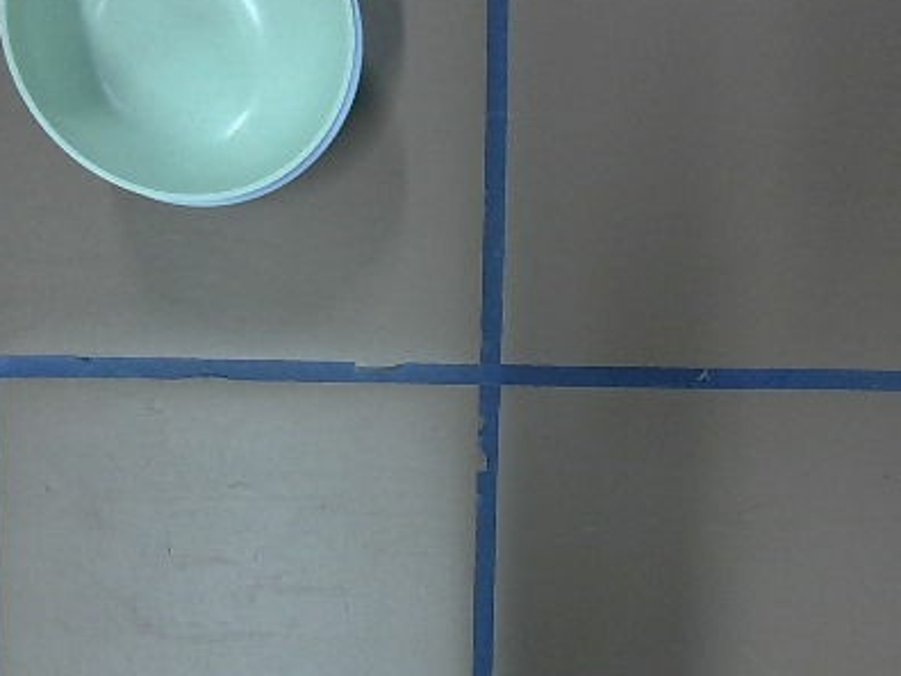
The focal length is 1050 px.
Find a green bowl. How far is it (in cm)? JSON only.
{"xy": [176, 30], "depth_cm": 47.9}
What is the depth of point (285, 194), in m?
0.496
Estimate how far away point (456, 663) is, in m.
0.516
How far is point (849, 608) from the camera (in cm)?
51.7
